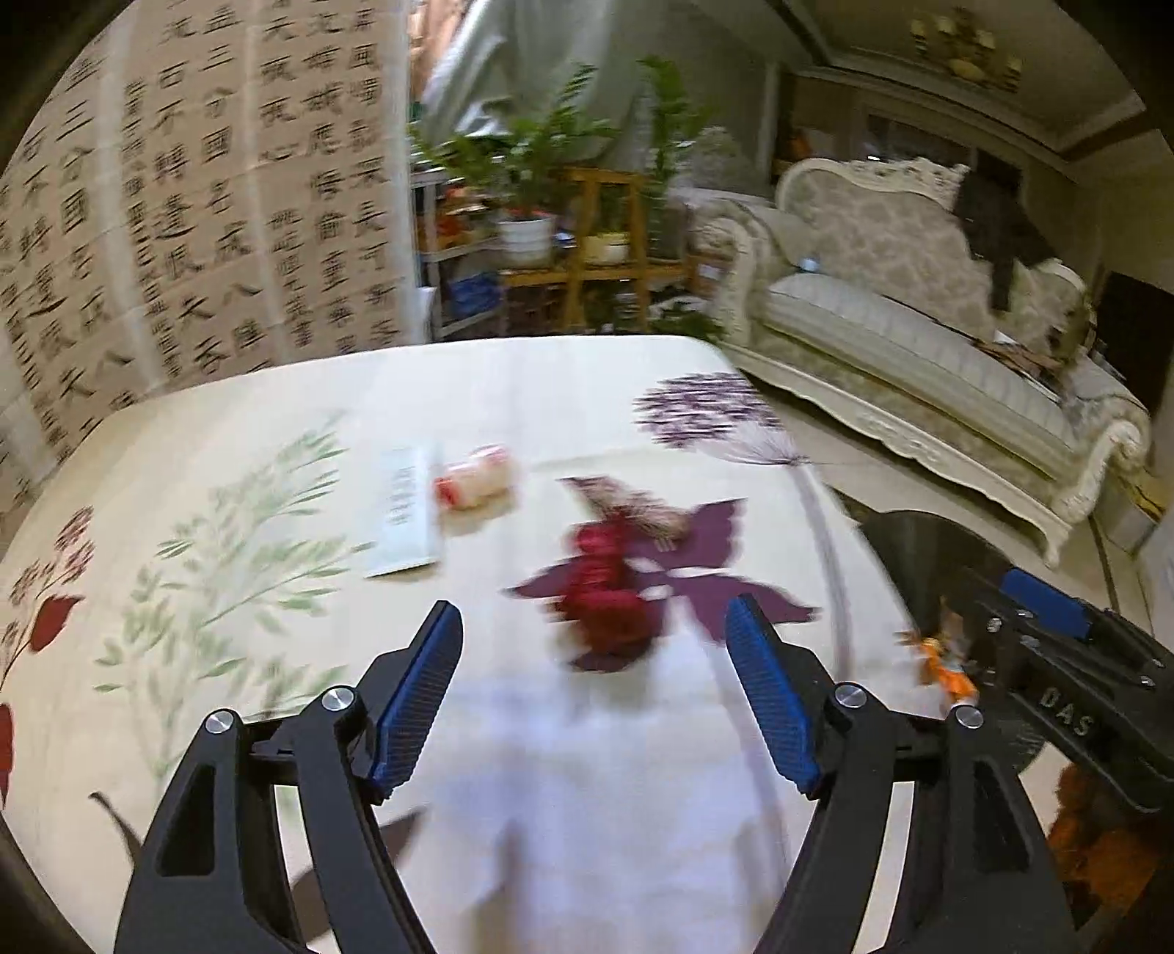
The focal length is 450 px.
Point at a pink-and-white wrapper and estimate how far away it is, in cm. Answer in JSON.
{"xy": [474, 481], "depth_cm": 22.4}
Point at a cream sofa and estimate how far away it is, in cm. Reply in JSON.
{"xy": [918, 345], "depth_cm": 109.7}
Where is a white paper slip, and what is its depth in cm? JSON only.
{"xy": [402, 514], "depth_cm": 21.7}
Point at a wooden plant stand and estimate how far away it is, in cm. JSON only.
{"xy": [588, 242], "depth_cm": 107.5}
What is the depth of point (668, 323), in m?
1.392
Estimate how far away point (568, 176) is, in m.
0.940
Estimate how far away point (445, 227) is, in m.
1.152
